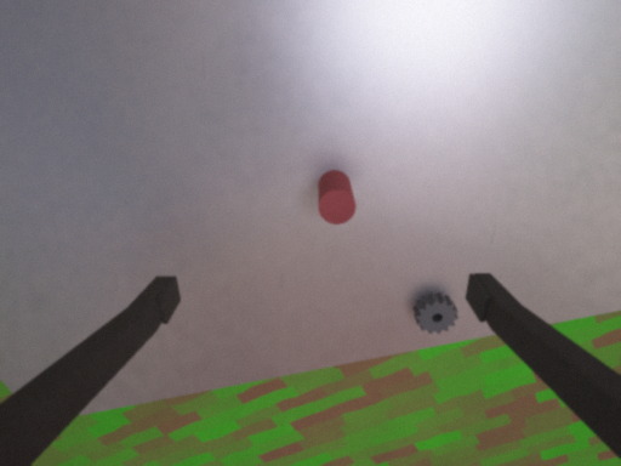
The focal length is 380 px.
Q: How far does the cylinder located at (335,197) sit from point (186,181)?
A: 4.0 inches
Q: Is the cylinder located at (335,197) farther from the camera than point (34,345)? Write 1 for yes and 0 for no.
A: 0
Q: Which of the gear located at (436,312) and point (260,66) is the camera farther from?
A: the gear located at (436,312)
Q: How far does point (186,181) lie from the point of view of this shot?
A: 9.9 inches
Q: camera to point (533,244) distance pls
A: 10.6 inches
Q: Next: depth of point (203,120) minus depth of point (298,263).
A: -1.7 inches
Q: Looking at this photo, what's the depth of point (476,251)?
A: 10.7 inches
